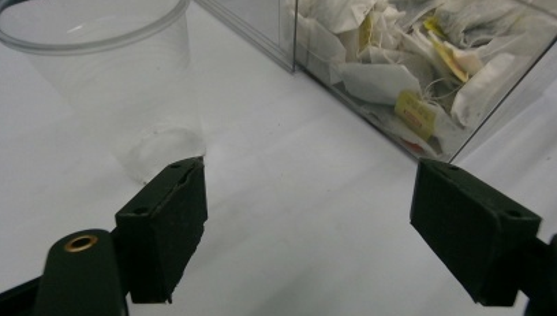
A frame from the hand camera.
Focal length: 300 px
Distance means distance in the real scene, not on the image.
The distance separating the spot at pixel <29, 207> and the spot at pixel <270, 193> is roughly 0.135 m.
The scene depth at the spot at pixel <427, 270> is 0.144 m.
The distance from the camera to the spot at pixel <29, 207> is 0.164 m.
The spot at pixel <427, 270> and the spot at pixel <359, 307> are 0.040 m apart.
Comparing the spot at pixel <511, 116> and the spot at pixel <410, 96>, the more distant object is the spot at pixel <511, 116>.
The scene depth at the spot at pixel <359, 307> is 0.133 m.
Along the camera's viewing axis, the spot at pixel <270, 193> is 0.171 m out.
